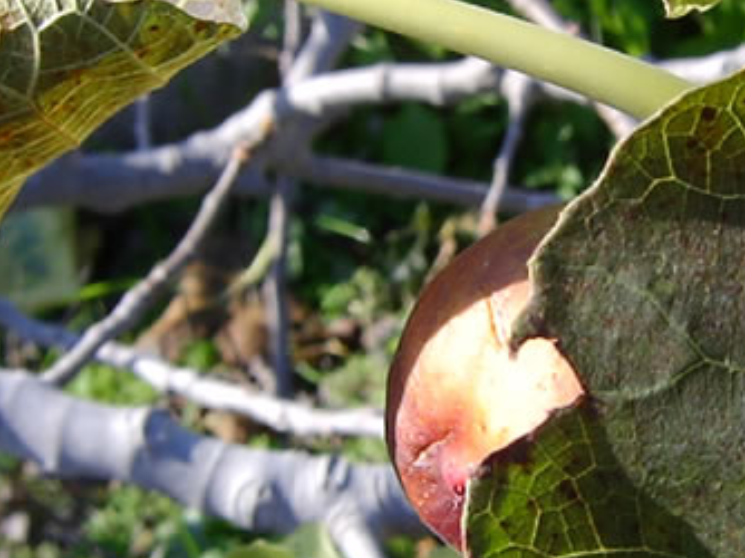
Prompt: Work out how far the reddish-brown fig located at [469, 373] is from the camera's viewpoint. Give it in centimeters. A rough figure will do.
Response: 31 cm

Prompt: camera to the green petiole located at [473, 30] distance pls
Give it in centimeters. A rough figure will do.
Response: 31 cm

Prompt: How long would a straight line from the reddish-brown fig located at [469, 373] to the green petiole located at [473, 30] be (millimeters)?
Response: 42 mm

